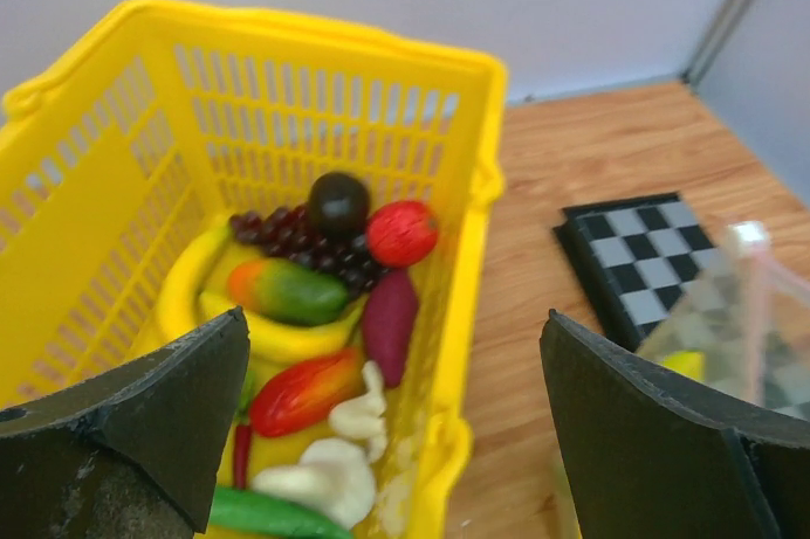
**Question:** How far off is the red fruit near x=403, y=228 from the hand's fingertips?
1. 3.0 inches
2. 6.1 inches
3. 12.7 inches
**Answer:** 3

**Question:** How far is the banana near x=286, y=345 laterally from where the fingertips are?
1. 4.1 inches left
2. 4.1 inches right
**Answer:** 1

**Question:** Robot self-check: advance 13 inches in gripper direction; still short of the banana near x=286, y=345?
1. No
2. Yes
**Answer:** 1

